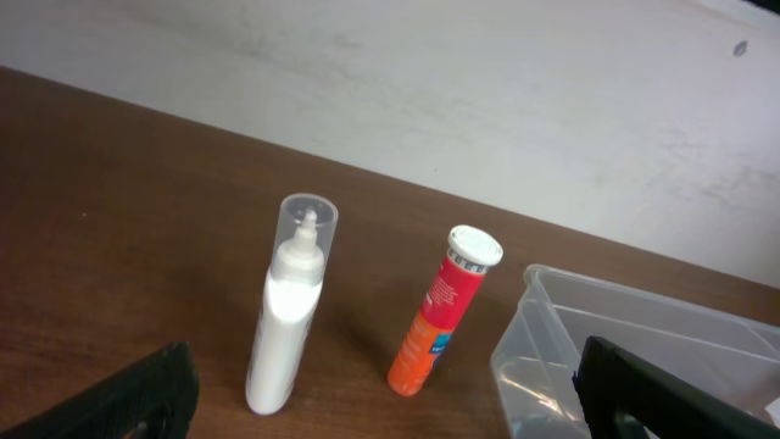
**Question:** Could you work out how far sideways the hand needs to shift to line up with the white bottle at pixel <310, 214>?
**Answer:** The TCP must translate sideways to align with the white bottle, by 4.0 cm to the left.

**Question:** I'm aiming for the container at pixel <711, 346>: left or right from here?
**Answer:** In this image, the container at pixel <711, 346> sits on the gripper's right.

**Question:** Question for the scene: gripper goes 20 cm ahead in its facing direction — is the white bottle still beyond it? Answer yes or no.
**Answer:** No

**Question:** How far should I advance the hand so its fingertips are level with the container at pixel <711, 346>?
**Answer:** The forward offset of the container at pixel <711, 346> from the gripper's fingertips along the tool axis is 20.2 cm.

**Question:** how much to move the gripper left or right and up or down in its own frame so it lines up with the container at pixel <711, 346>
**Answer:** The in-plane displacement from the gripper axis to the container at pixel <711, 346> amounts to 29.4 cm to the right and 19.0 cm down.

